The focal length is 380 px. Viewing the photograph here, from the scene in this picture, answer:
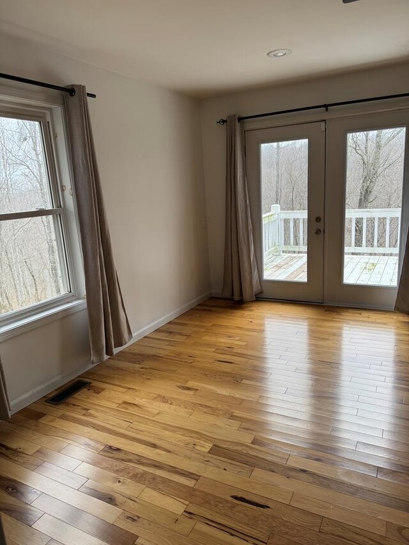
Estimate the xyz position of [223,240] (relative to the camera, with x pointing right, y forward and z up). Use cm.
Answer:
(25, 500, 42)

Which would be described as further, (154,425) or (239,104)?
(239,104)

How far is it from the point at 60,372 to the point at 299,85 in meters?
3.75

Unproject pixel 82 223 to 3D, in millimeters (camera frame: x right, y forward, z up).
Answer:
(-954, 2979, 379)

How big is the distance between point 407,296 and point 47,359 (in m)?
3.49

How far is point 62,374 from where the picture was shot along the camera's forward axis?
10.00 ft

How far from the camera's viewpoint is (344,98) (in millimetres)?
4008

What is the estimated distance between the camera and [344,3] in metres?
2.33

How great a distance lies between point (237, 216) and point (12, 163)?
2.60m

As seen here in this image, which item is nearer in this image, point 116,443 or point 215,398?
point 116,443

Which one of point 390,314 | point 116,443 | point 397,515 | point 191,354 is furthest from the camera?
point 390,314

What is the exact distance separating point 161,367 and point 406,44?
336cm

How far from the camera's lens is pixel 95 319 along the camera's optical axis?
10.1 feet

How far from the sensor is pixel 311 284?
4.62 metres

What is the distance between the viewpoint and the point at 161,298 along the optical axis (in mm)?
4215

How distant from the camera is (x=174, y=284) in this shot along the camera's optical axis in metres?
4.43

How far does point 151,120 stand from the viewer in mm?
3891

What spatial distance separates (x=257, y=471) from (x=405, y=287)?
2.81m

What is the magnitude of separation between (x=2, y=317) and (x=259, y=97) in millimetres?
3549

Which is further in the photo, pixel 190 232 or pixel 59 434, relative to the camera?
pixel 190 232

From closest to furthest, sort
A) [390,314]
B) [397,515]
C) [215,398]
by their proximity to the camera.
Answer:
1. [397,515]
2. [215,398]
3. [390,314]

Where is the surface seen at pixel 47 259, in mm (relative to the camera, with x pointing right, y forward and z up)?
(-1230, 2996, 105)

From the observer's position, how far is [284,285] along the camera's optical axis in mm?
4793
